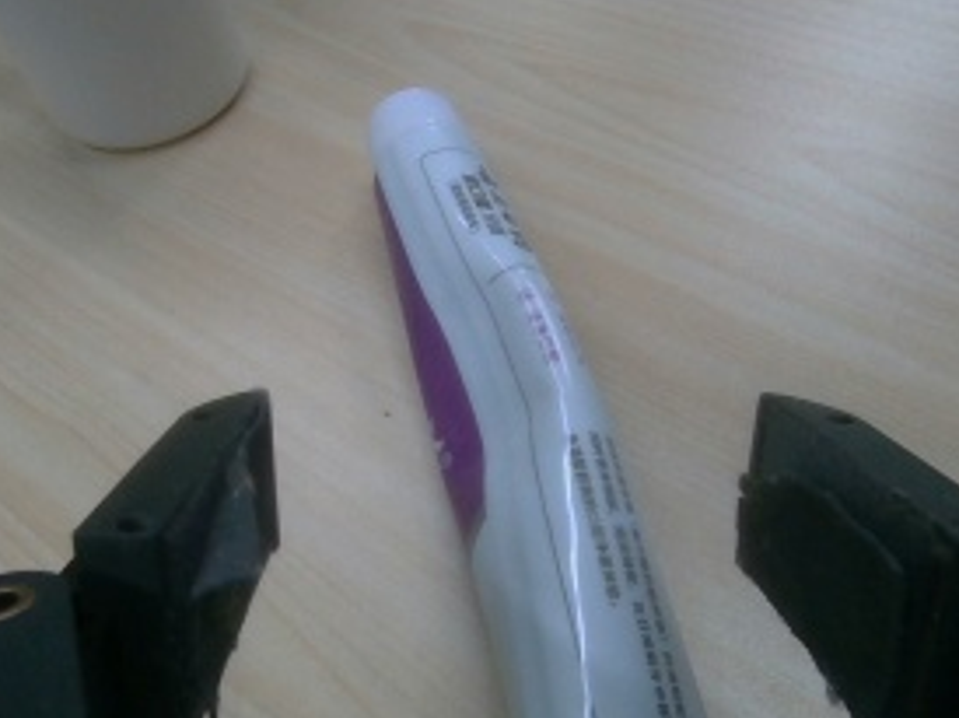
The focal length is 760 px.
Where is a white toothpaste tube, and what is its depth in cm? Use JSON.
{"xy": [579, 607], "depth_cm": 11.7}
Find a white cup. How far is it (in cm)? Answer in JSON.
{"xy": [117, 36], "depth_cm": 21.8}
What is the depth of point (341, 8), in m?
0.286
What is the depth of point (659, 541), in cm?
15.5
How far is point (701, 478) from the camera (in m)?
0.161
